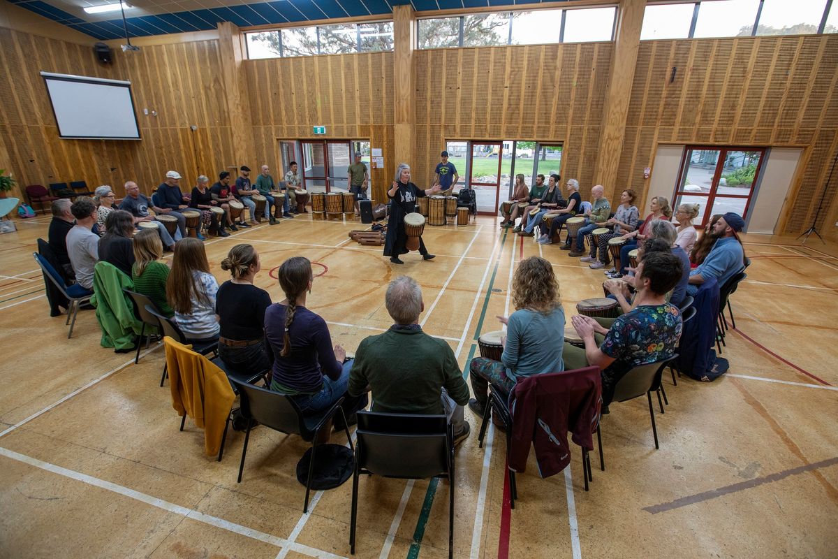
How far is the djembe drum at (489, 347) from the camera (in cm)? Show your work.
Opposite edges: (498, 330), (498, 361)
True size ≈ 25.3 cm
Size in pixels = 361 - 330 = 31 px
Focal length ≈ 370 px
Distance from the camera = focal length * true size / size in pixels = 370 * 25.3 / 31 = 302.0 cm
